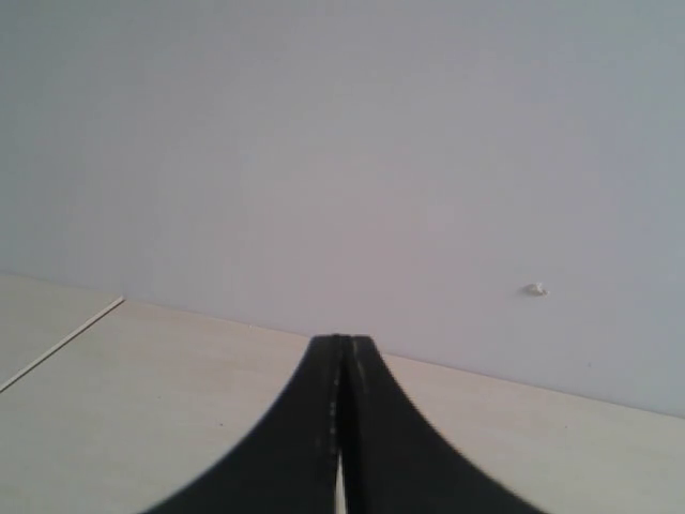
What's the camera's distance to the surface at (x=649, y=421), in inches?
24.8 inches
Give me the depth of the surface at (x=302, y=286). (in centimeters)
67.1 centimeters
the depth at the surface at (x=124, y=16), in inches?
23.0 inches
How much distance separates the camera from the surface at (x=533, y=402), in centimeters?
63.4 centimeters
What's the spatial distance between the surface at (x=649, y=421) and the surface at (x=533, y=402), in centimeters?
13.7 centimeters
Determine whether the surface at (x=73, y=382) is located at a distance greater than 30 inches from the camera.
no
